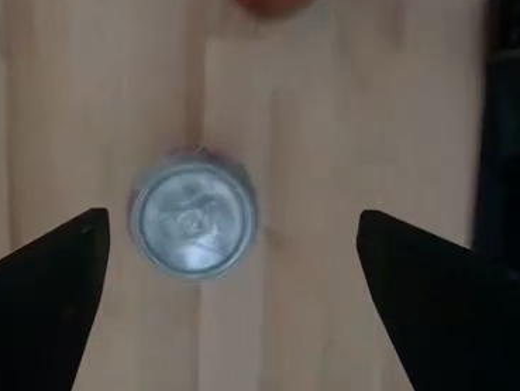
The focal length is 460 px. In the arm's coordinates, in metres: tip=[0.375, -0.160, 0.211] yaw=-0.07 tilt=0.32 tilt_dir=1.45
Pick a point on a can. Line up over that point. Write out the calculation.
Can: pixel (190, 208)
Going straight down, the gripper lands at: (216, 190)
Offset right in the picture ≈ -0.012 m
Offset up in the picture ≈ -0.007 m
Picture right, in the arm's axes = (cos(yaw), sin(yaw)) = (cos(-0.07), sin(-0.07)) = (0.998, -0.070)
Picture up, in the arm's axes = (-sin(yaw), cos(yaw)) = (0.070, 0.998)
Move = offset right × picture right + offset up × picture up = -0.012 × (0.998, -0.070) + (-0.007) × (0.070, 0.998) = (-0.012, -0.006) m
Goal = tip + move = (0.375, -0.160) + (-0.012, -0.006) = (0.363, -0.166) m
Length of the move = √((-0.012)² + (-0.006)²) = 0.013 m
Already lined up (within 0.02 m)? 0.013 < 0.02, so yes
